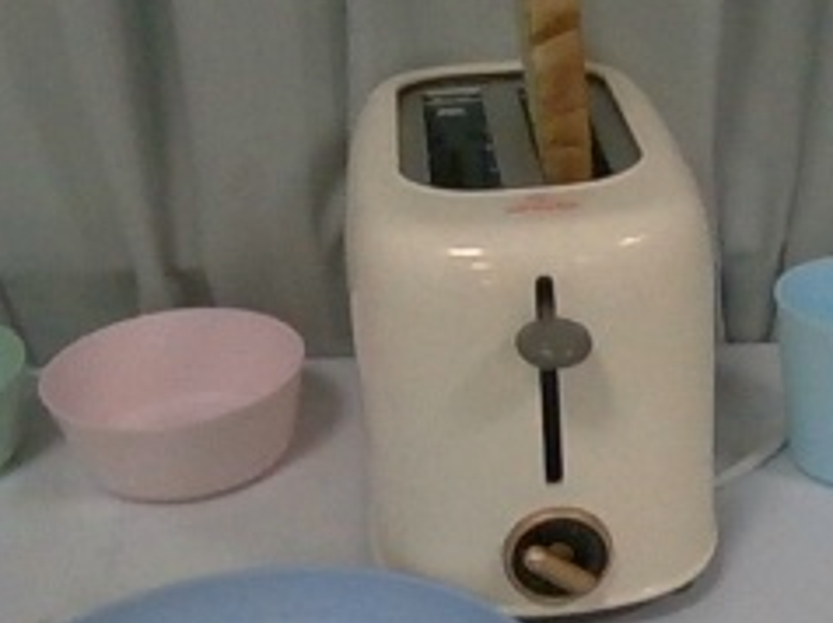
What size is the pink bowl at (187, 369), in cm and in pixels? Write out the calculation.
True span ≈ 11.3 cm
Edges: (47, 404), (295, 404)
Span in the image = 295 − 47 = 248 px
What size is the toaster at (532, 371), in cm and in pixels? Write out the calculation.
True span ≈ 19.2 cm
Edges: (532, 124), (532, 614)
Span in the image = 614 − 124 = 490 px
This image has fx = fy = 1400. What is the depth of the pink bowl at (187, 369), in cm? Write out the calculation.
Distance from the camera = focal length × true span / span in the image = 1400 × 11.3 / 248 = 63.8 cm
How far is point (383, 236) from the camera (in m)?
0.473
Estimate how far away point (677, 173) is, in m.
0.501
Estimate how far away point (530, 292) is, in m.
0.459
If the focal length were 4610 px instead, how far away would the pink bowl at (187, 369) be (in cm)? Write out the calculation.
Distance from the camera = focal length × true span / span in the image = 4610 × 11.3 / 248 = 210.1 cm
